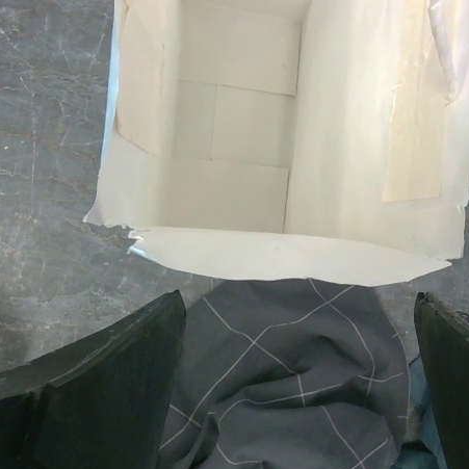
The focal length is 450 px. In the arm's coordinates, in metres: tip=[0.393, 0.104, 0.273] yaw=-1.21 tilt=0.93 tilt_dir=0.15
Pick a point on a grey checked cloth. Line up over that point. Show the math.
Grey checked cloth: at (285, 425)
Spot straight below the gripper: (223, 273)
Offset right in the image ≈ 0.040 m
Offset up in the image ≈ -0.115 m
Image right, in the arm's axes = (cos(yaw), sin(yaw)) = (cos(-1.21), sin(-1.21)) = (0.353, -0.936)
Image up, in the arm's axes = (-sin(yaw), cos(yaw)) = (0.936, 0.353)
Move = offset right × image right + offset up × image up = 0.040 × (0.353, -0.936) + (-0.115) × (0.936, 0.353) = (-0.094, -0.078) m
Target = tip + move = (0.393, 0.104) + (-0.094, -0.078) = (0.299, 0.026) m
Length of the move = √((-0.094)² + (-0.078)²) = 0.122 m
Lined up already (within 0.02 m)? 0.122 ≥ 0.02, so no
